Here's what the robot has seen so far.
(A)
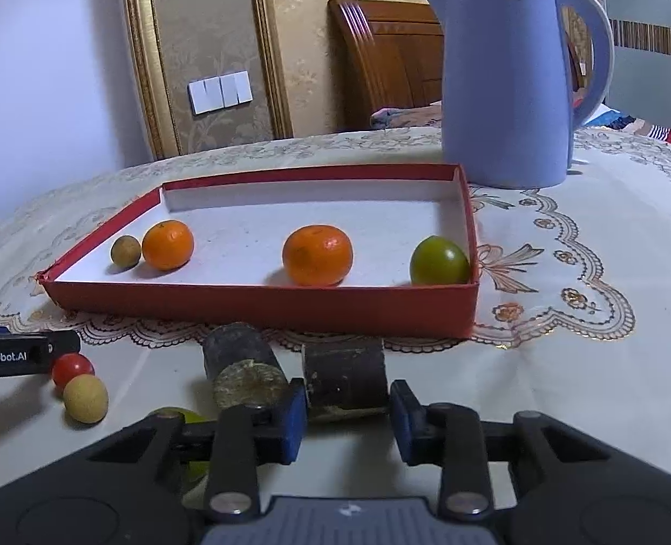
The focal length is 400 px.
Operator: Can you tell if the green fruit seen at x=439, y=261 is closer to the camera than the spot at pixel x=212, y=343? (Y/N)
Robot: N
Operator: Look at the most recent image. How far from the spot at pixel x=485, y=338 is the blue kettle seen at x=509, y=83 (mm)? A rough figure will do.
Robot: 273 millimeters
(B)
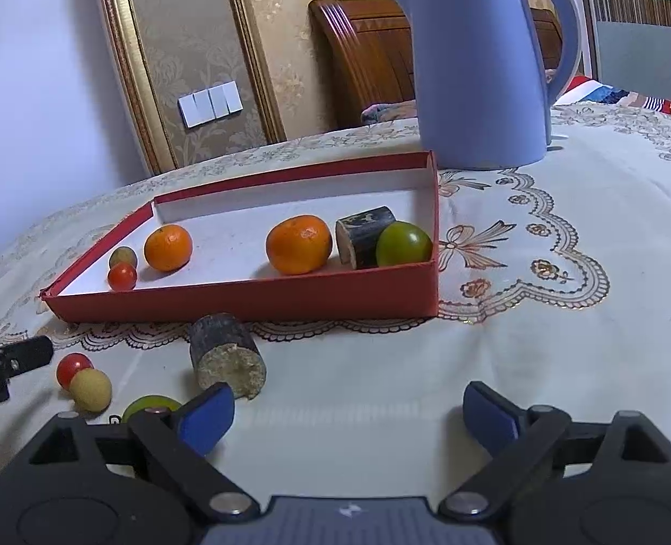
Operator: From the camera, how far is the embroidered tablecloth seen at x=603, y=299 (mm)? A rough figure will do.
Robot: 182 millimeters
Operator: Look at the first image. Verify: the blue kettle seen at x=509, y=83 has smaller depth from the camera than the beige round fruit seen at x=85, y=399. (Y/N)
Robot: N
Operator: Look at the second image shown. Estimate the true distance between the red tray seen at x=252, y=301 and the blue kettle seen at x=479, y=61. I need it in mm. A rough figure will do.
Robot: 311 millimeters
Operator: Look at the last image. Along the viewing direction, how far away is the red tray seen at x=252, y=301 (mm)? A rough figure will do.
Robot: 222 millimeters
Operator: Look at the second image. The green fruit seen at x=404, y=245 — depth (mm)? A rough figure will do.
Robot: 221 millimeters
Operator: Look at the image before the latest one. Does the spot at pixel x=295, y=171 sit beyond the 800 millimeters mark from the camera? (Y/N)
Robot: N
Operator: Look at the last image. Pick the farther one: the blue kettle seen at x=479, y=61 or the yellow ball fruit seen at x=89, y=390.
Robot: the blue kettle
